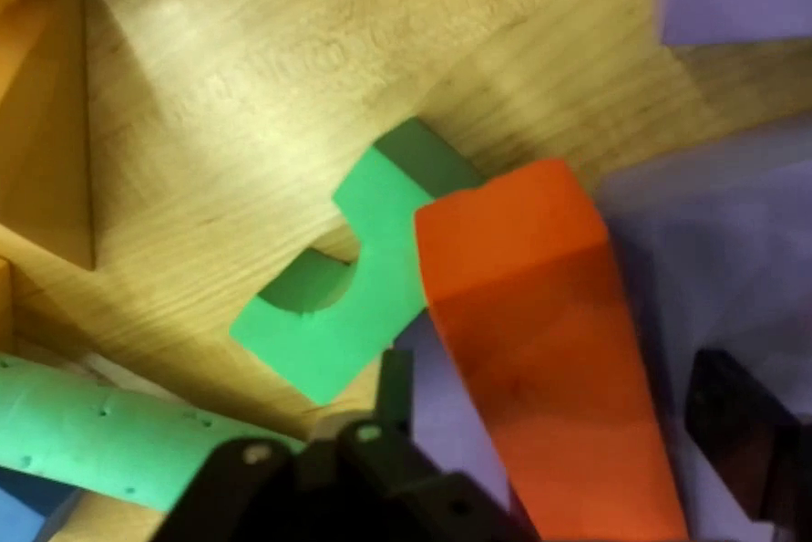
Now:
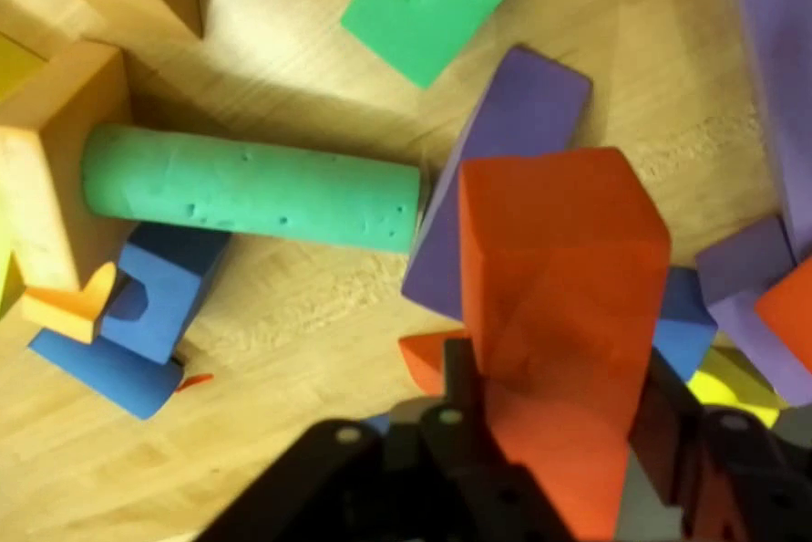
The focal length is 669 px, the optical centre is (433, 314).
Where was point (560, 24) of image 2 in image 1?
hidden
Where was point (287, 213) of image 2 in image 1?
[135, 483]
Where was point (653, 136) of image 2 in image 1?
hidden
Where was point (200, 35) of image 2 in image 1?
[90, 266]
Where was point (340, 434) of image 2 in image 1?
on the gripper
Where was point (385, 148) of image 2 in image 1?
[278, 411]
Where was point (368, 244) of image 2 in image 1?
hidden
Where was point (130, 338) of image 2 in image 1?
out of view
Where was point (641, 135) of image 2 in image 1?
hidden
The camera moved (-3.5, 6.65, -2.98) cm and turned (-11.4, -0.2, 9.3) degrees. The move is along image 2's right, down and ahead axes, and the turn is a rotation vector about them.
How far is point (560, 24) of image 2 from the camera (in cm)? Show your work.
Match in image 1: hidden, so can't triangulate
Estimated depth ≈ 24.1 cm
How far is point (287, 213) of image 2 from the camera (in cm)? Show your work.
Match in image 1: (135, 483)
Lens distortion: small
Corrected for the turn = (135, 483) rotated by (11.4, 0.2, -9.3) degrees = (168, 390)
Disparity in y = 390 − 213 = 177 px
Pixels from centre = 390 − 314 = 76 px
Depth = (focal length × move down − pixels from centre × move ahead) / disparity = (669 × 6.65 − 76 × (-2.98)) / 177 = (4448.85 − (-226.48)) / 177 = 4675.33 / 177 = 26.4 cm
